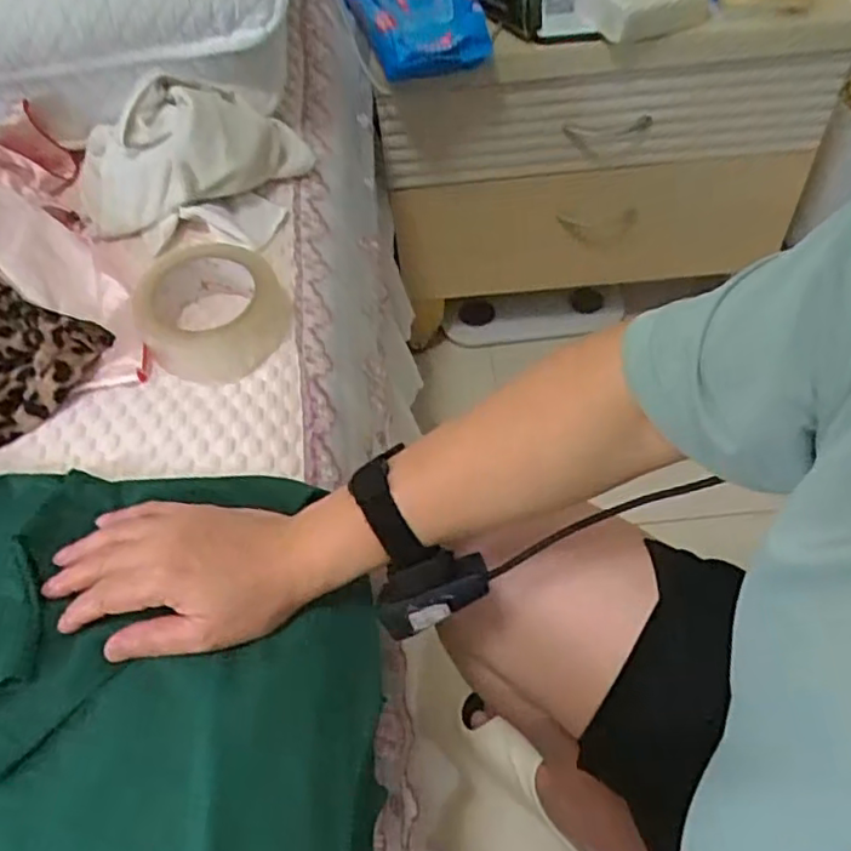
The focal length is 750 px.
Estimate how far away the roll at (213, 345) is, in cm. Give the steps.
Opposite edges: (133, 313), (292, 313)
Actual size ≈ 12.9 cm
Size in pixels = 292 - 133 = 159 px
Depth = focal length * actual size / size in pixels = 750 * 12.9 / 159 = 60.8 cm
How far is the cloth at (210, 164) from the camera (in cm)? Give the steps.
Opposite edges: (82, 163), (315, 163)
Actual size ≈ 20.9 cm
Size in pixels = 315 - 82 = 233 px
Depth = focal length * actual size / size in pixels = 750 * 20.9 / 233 = 67.3 cm
